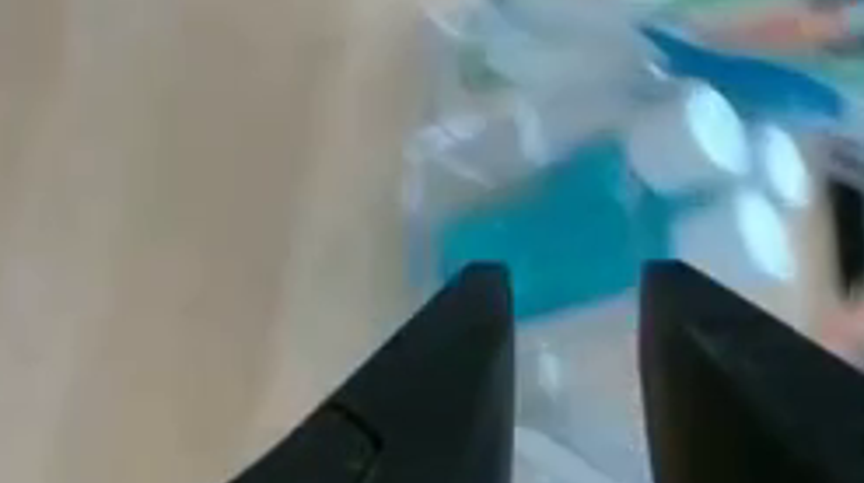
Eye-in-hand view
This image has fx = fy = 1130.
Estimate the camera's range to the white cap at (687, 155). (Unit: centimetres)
26.9 centimetres from the camera.
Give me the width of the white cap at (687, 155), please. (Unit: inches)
I'd put it at 1.2 inches.
